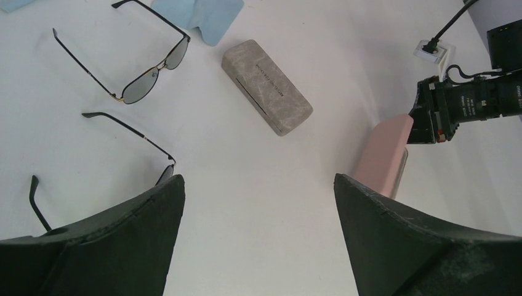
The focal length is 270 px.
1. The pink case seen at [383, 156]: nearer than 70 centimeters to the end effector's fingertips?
yes
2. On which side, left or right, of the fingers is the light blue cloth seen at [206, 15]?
left
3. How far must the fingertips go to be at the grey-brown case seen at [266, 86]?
0.28 meters
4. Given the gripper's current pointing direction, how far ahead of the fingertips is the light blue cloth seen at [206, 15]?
0.40 meters
